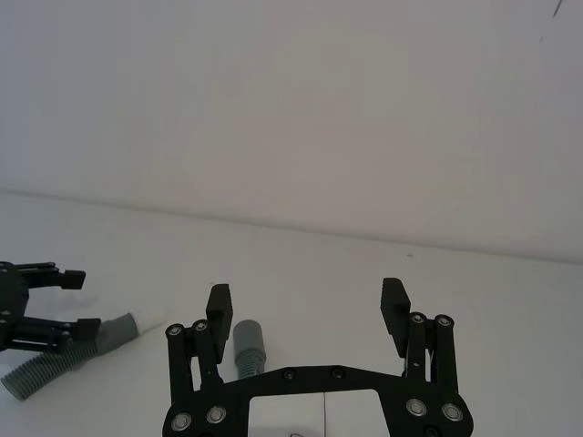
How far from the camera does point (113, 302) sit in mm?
440

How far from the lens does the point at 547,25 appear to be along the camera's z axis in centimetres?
43.3

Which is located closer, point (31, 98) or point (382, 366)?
point (382, 366)

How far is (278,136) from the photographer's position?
537 millimetres

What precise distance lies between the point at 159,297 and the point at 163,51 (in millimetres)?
342

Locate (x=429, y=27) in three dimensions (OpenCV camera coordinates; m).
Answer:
(0.171, -0.240, 0.446)

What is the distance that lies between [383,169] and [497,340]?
10.75 inches

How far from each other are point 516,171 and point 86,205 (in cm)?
70.5

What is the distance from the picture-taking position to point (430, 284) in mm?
508

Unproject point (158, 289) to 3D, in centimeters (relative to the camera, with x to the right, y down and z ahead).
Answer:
(-17.4, 9.3, 46.3)

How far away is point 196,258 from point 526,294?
47.5 centimetres

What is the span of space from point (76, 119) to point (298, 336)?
1.638 ft

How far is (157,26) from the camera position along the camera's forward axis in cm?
48.9

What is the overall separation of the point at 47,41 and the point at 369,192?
0.535 meters

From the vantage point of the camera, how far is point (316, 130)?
524 millimetres

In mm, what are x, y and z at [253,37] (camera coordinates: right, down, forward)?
(-53, -241, 473)

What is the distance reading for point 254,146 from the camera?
0.553 metres

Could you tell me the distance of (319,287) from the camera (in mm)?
486

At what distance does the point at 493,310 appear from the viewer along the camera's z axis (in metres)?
0.469
